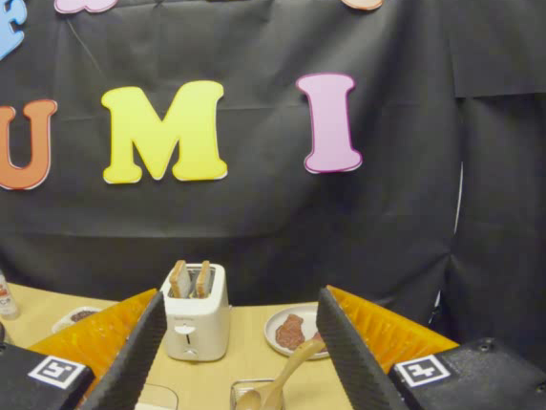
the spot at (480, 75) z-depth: 730 mm
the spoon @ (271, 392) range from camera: 374 mm
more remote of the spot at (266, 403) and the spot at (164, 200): the spot at (164, 200)
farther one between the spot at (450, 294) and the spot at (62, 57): the spot at (450, 294)
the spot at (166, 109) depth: 797 mm
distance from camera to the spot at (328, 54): 813 mm
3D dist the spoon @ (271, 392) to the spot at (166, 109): 811 mm
